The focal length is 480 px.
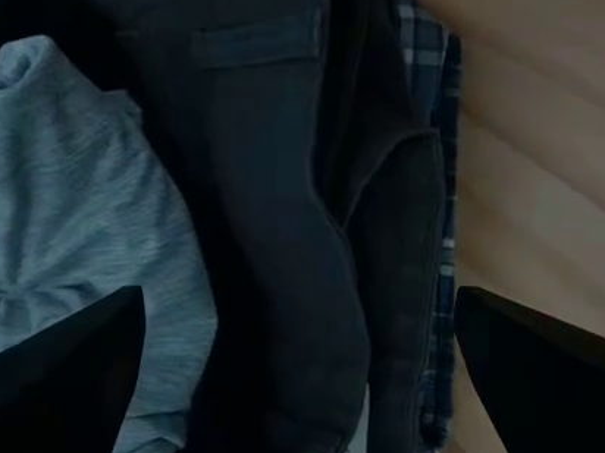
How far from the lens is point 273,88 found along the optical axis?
0.157m

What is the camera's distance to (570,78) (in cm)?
20.8

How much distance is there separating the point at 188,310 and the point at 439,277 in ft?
0.383

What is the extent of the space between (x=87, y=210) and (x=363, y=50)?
0.112 m

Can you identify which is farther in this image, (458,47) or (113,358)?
(458,47)

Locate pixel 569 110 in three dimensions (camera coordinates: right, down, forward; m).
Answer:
(0.110, -0.048, 0.208)

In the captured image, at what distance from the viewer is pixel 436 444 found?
0.226m

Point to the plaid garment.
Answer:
[450,134]

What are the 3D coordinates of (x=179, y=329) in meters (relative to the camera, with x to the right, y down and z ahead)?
(-0.048, 0.040, 0.181)

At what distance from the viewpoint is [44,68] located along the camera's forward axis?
149 mm

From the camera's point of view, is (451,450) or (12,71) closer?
(12,71)

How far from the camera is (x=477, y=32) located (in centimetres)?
22.6

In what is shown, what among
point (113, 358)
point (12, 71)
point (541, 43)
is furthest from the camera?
point (541, 43)

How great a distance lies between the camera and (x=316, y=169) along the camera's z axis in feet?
0.514

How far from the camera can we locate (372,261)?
18.5cm

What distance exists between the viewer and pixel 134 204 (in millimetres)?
166

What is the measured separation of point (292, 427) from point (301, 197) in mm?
94

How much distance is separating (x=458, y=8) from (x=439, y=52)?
4.3 cm
